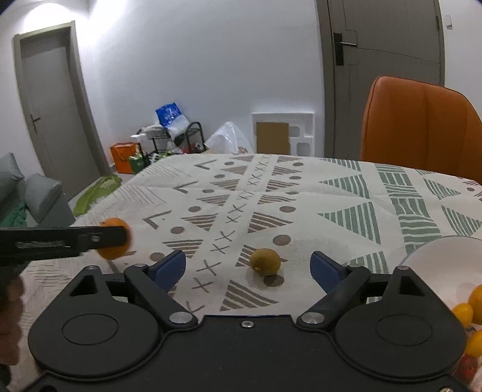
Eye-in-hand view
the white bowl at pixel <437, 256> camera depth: 142 millimeters.
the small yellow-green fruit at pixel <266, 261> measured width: 29 millimeters.
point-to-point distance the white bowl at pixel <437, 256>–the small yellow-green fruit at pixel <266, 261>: 161 millimeters.
